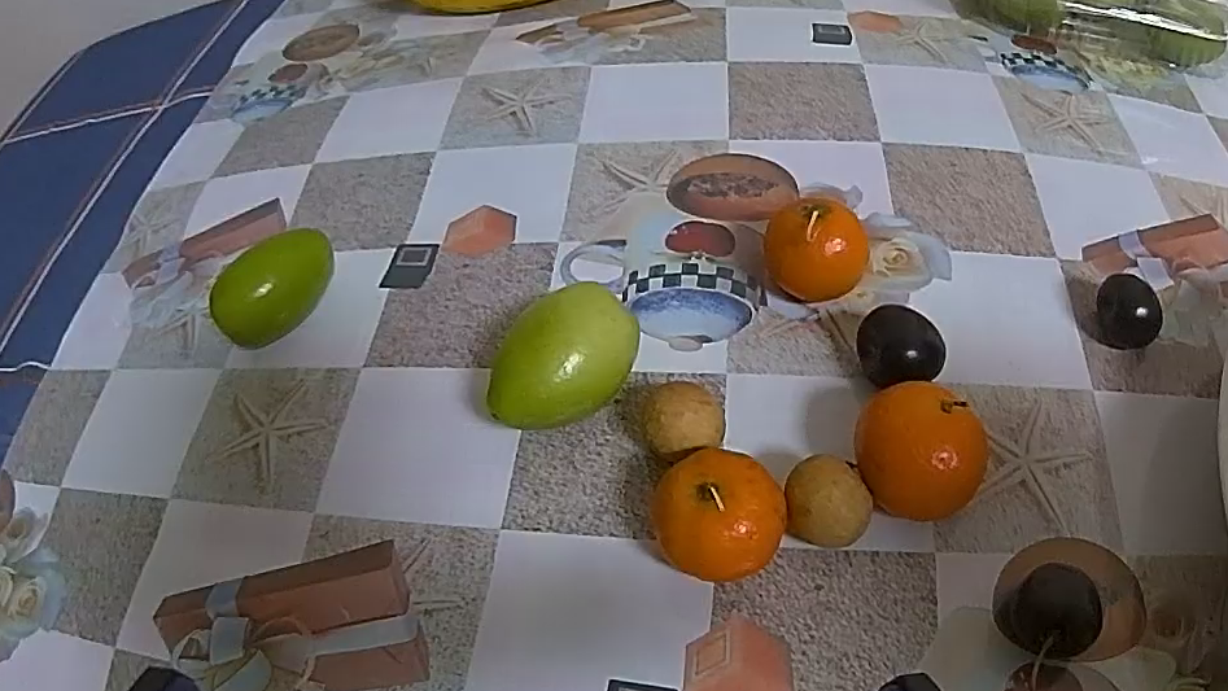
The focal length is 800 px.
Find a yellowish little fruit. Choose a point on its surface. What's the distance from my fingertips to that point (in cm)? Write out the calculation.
Where the fingertips would meet: pixel (527, 648), depth ≈ 13.1 cm
Yellowish little fruit: pixel (827, 497), depth ≈ 20.7 cm
Ahead = object depth - fingertip depth = 20.7 - 13.1 = 7.6 cm
Right of the fingertips ≈ 8.2 cm
Down from the fingertips ≈ -1.9 cm
Total distance = √(ahead² + right² + down²) = √(7.6² + 8.2² + (-1.9)²) = 11.3 cm
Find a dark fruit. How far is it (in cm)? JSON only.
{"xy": [900, 344], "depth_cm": 22.8}
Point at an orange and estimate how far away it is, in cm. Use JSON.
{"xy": [921, 449], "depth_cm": 19.7}
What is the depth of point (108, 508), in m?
0.29
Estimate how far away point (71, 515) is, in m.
0.29
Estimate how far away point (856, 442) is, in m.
0.21
